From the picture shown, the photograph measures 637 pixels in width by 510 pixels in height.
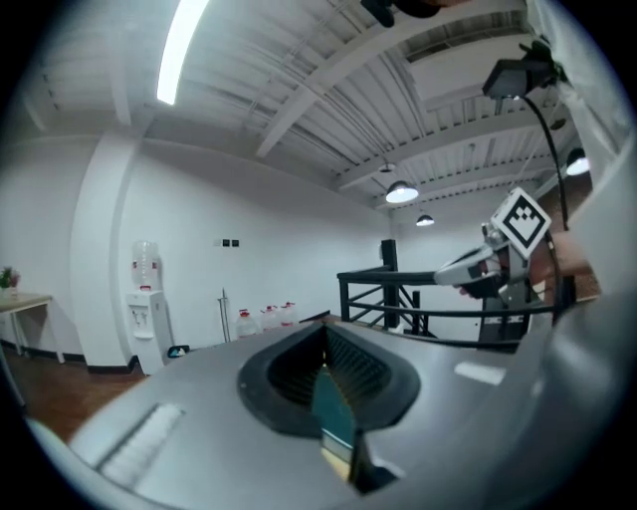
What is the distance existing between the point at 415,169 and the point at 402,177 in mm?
424

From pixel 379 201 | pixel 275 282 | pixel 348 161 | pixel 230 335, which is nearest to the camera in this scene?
pixel 230 335

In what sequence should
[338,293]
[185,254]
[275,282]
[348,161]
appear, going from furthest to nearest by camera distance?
[338,293] > [348,161] > [275,282] > [185,254]

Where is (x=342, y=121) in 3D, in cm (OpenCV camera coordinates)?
(32.9, -182.0, 165.8)

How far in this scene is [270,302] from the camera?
6.571 feet

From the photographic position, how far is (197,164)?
4.532 feet

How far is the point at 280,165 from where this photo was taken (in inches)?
85.74

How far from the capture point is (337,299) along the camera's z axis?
300.8 centimetres

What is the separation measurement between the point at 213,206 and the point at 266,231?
76.9 centimetres

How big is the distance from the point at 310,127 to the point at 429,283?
2.328 metres

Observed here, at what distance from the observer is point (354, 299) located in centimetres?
122.1

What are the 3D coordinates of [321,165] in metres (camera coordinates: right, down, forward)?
(0.059, -1.730, 2.729)

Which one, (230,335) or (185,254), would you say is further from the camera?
(230,335)

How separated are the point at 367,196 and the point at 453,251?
3609 mm

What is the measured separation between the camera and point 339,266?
10.279 feet

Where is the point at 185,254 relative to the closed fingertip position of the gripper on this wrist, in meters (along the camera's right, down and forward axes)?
(-1.473, -0.035, 1.216)

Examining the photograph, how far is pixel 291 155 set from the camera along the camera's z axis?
2.335 metres

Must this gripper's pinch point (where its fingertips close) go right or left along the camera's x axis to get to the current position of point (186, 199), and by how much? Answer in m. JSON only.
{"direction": "left", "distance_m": 1.522}

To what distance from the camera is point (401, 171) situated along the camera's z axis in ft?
9.776

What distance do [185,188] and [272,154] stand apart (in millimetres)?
1370

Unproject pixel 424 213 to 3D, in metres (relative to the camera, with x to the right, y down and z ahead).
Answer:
(3.988, -1.484, 4.889)

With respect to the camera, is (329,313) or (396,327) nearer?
(396,327)

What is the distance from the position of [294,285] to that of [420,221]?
410.3cm

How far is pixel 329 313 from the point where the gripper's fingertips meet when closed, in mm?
2940

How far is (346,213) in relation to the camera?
11.296 feet

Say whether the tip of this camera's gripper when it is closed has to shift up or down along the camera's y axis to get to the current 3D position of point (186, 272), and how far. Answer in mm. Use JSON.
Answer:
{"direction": "down", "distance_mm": 162}
